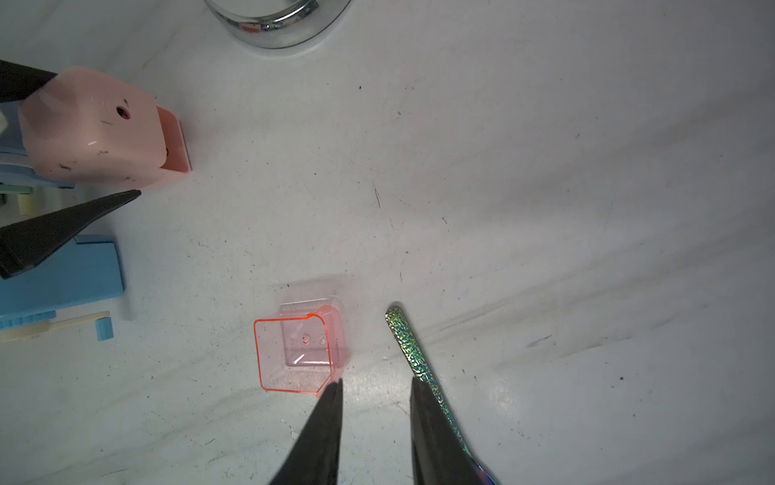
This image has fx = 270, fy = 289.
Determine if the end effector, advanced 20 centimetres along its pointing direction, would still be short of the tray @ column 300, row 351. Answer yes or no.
No.
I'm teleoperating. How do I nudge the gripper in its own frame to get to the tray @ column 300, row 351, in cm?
Move the gripper 6.5 centimetres to the left, 9.0 centimetres down and 10.3 centimetres forward.
